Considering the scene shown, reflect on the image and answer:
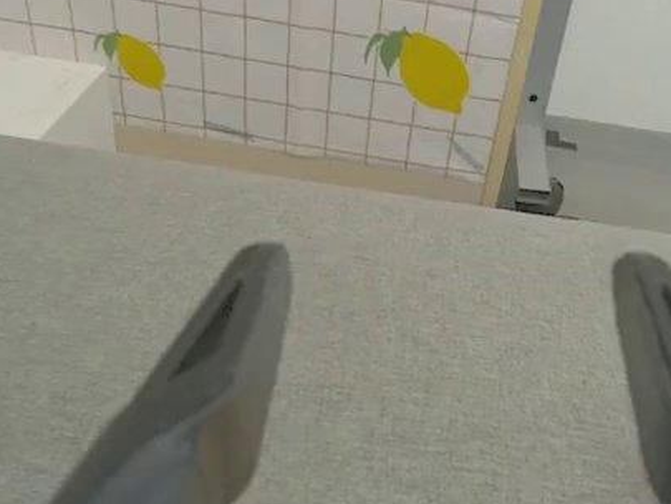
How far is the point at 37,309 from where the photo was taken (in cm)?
34.2

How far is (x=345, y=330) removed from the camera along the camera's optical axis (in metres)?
0.344

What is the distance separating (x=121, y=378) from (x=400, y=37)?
628 millimetres

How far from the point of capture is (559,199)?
994 millimetres

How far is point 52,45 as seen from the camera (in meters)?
0.953

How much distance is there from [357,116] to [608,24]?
1.150ft

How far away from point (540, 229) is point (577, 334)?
8.5 cm

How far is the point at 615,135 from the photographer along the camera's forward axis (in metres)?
1.140

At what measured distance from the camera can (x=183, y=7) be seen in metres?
0.891

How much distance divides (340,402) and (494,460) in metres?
0.061

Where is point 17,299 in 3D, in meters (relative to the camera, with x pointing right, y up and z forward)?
(-0.126, -0.019, 0.344)

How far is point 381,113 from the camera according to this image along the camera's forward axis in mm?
923

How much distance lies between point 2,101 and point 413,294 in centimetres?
66.5

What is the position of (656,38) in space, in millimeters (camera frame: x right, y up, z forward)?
(408, 268, 989)

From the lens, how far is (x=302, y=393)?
1.033 ft

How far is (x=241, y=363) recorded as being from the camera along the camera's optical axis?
0.306 feet

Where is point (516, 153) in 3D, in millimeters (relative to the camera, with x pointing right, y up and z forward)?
(222, 118, 979)
